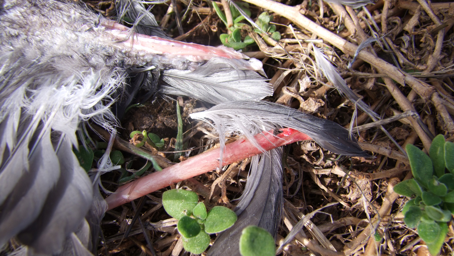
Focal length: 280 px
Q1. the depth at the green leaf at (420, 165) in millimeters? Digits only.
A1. 78

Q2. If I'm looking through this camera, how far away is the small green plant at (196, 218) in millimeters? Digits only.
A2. 83

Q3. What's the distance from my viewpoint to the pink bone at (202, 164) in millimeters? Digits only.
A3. 91

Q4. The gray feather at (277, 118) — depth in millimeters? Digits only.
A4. 92

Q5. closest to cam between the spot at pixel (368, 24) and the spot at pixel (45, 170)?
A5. spot at pixel (45, 170)

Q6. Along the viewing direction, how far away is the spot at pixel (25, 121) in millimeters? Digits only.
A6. 86

